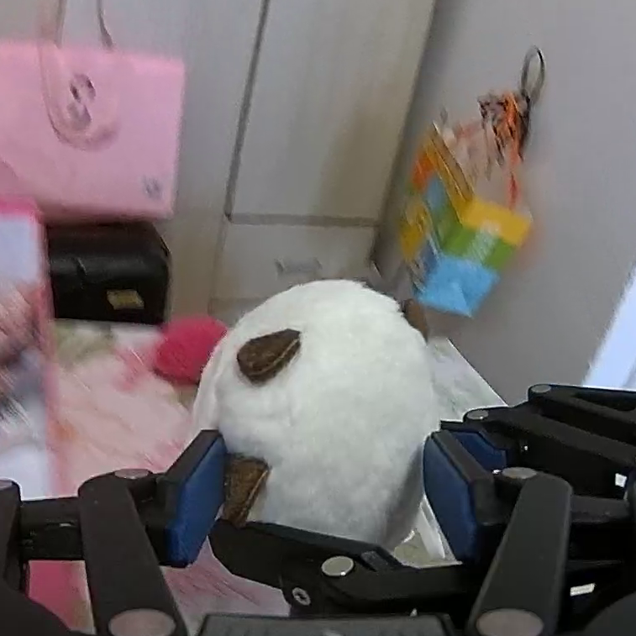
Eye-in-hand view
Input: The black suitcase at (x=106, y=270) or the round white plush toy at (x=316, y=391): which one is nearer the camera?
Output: the round white plush toy
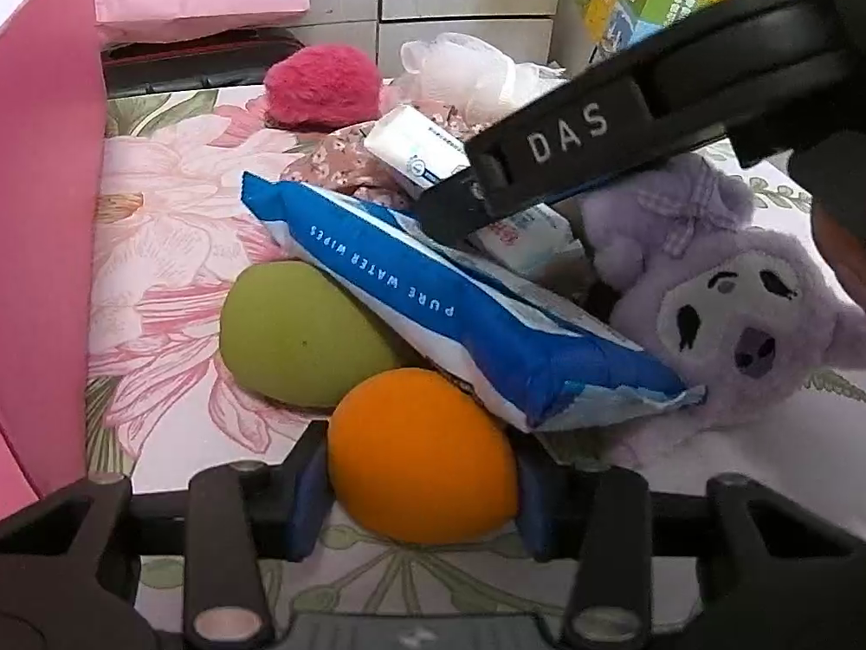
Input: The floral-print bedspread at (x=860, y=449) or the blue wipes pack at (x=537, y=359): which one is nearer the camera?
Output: the blue wipes pack
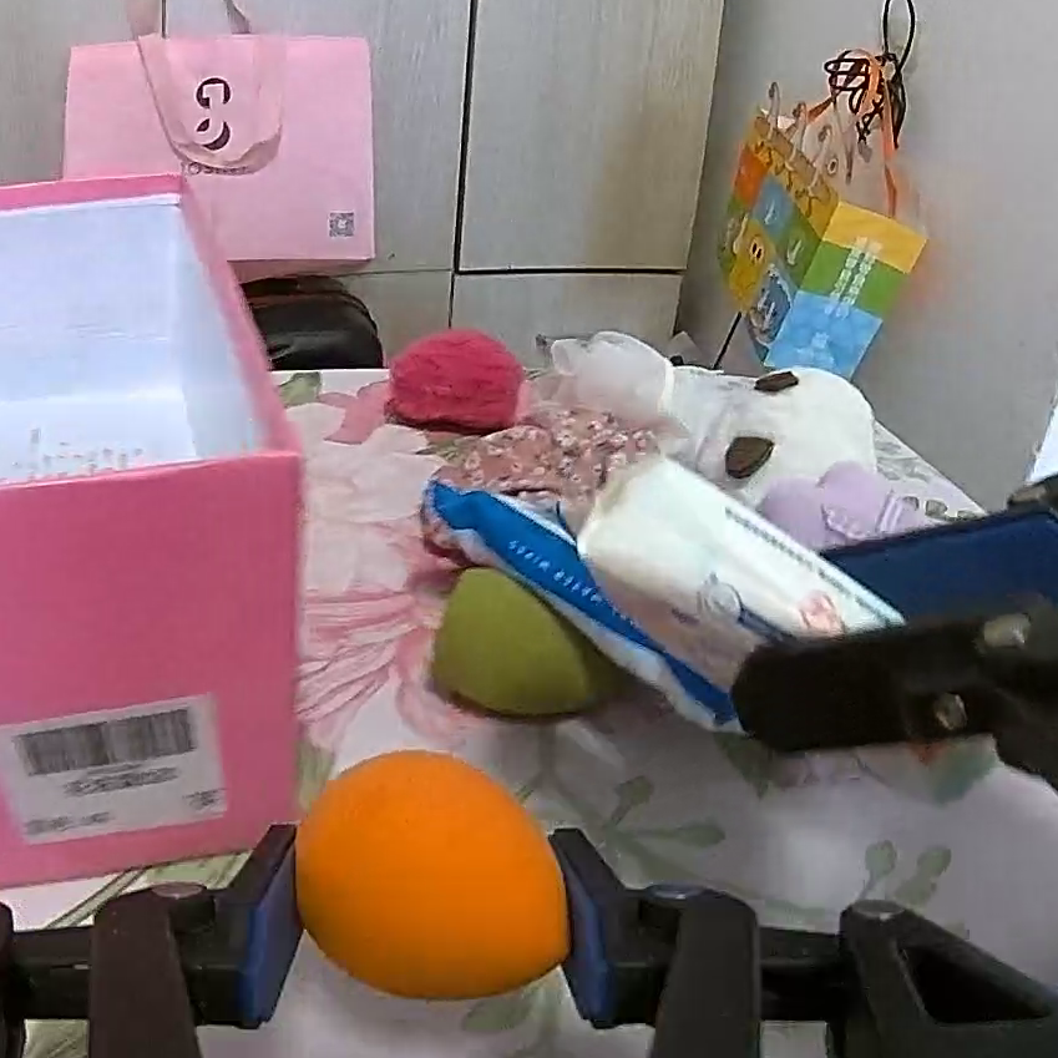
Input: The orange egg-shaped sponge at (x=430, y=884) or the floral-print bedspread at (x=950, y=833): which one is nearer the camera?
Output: the orange egg-shaped sponge
